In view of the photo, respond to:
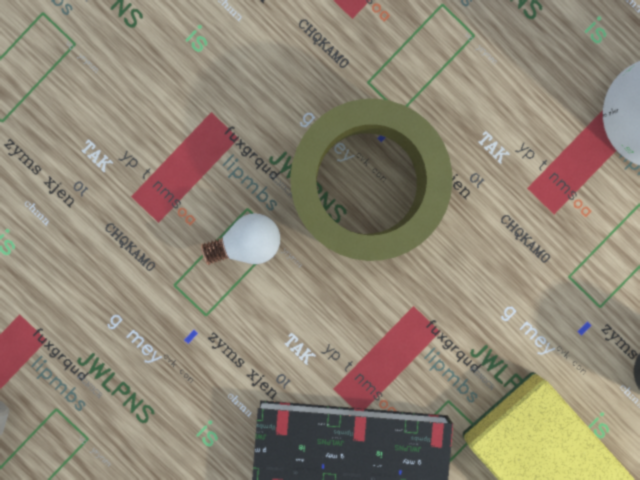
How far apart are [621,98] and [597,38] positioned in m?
0.06

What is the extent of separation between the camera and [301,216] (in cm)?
45.5

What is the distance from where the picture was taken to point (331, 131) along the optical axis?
1.486ft

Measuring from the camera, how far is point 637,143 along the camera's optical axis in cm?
46.1

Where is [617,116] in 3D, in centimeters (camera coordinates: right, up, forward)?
(21.1, 8.8, 47.1)

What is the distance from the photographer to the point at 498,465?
0.48 m

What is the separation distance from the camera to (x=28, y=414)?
1.665 ft

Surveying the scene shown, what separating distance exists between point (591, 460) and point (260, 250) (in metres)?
0.28

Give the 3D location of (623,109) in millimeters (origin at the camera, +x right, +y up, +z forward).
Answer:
(211, 91, 461)

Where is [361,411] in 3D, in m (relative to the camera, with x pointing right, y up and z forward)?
(0.032, -0.131, 0.506)

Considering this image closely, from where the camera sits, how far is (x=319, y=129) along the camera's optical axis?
0.45m

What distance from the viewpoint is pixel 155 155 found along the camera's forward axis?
501mm

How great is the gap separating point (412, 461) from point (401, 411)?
0.125ft

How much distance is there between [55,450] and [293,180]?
0.28m

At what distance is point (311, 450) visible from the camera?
1.595 feet

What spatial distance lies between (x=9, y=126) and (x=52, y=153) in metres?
0.04

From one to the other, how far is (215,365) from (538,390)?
0.785ft

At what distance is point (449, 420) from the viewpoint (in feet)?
1.62
